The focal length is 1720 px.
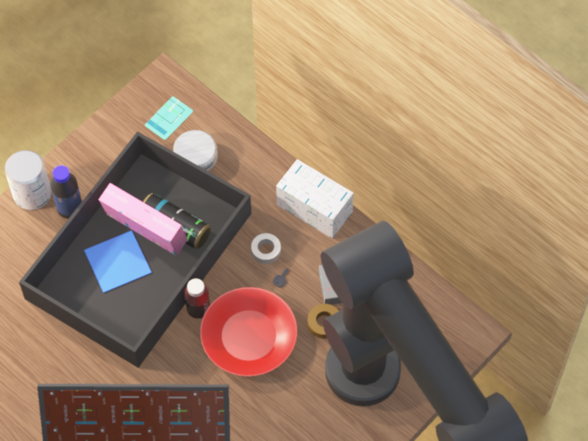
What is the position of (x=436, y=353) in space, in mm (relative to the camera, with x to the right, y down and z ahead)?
(229, 214, 2770)

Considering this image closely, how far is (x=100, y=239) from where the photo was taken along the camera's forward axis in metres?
3.28

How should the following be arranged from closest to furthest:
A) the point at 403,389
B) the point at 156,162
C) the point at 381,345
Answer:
the point at 381,345 < the point at 403,389 < the point at 156,162

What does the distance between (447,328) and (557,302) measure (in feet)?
1.62

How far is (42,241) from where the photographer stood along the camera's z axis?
3.28 metres

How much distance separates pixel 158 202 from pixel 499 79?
680 millimetres

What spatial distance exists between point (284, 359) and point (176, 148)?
1.593ft

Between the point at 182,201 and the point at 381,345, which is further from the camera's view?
the point at 182,201

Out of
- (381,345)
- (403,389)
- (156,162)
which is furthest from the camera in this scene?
(156,162)

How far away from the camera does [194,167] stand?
3.27m

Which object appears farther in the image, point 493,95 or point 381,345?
point 493,95

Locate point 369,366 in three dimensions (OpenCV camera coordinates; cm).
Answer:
(13.3, 25.7, 303.1)

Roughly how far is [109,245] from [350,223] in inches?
18.18

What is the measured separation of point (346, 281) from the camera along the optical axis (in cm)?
272.0

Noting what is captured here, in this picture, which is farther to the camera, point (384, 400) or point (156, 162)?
point (156, 162)

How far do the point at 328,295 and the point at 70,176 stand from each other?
53.0 centimetres

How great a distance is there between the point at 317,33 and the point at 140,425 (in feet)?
3.22

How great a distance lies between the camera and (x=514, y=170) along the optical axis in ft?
10.95

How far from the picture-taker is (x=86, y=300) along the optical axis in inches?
126.82

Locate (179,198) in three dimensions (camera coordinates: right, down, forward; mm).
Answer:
(-221, -43, 3321)

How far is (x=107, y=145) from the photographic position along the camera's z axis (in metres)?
3.38

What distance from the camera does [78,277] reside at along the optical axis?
10.642ft

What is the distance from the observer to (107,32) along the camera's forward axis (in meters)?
4.60
